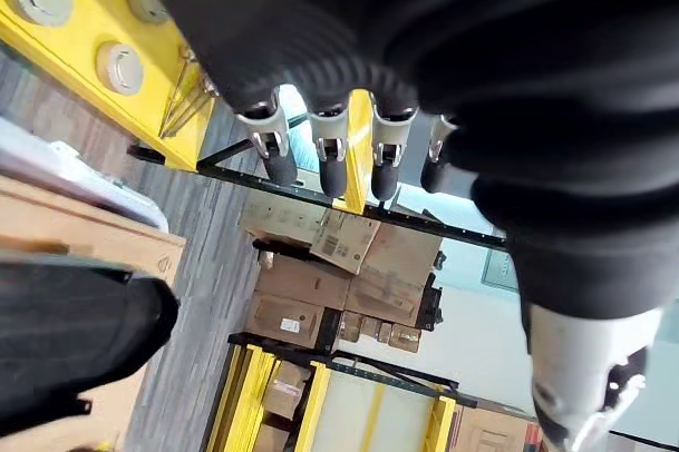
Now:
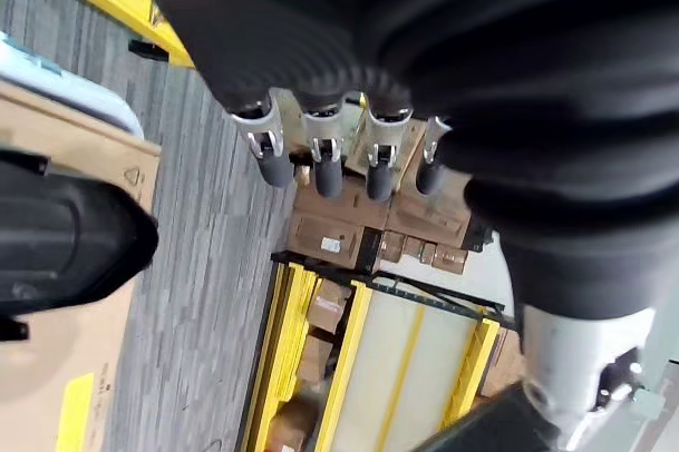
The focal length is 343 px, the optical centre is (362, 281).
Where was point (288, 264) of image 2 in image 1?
[245, 346]
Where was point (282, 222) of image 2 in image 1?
[242, 304]
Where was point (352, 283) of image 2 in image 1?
[312, 364]
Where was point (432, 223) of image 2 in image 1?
[388, 303]
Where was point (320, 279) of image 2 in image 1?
[278, 361]
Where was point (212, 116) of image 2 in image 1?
[190, 209]
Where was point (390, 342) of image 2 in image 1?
[348, 426]
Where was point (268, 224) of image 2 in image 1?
[228, 306]
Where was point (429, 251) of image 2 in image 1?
[386, 330]
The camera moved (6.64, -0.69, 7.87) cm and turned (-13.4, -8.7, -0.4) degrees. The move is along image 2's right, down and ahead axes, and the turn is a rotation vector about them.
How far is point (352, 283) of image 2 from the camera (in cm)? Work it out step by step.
Match in image 1: (312, 364)
Lens distortion: small
With the camera's turn undone = (312, 364) rotated by (13.4, 8.7, 0.4) degrees = (365, 281)
Shift in x = 365 − 352 = 13 px
Pixels from centre = 365 − 362 = 3 px
Depth = (focal length × move right − pixels from centre × move ahead) / shift = (343 × 6.64 − 3 × 7.87) / 13 = (2277.52 − 23.61) / 13 = 2253.91 / 13 = 173.4 cm
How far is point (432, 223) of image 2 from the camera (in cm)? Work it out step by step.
Match in image 1: (388, 303)
Lens distortion: small
With the camera's turn undone = (388, 303) rotated by (13.4, 8.7, 0.4) degrees = (442, 222)
Shift in x = 442 − 432 = 10 px
Pixels from centre = 442 − 362 = 80 px
Depth = (focal length × move right − pixels from centre × move ahead) / shift = (343 × 6.64 − 80 × 7.87) / 10 = (2277.52 − 629.6) / 10 = 1647.92 / 10 = 164.8 cm
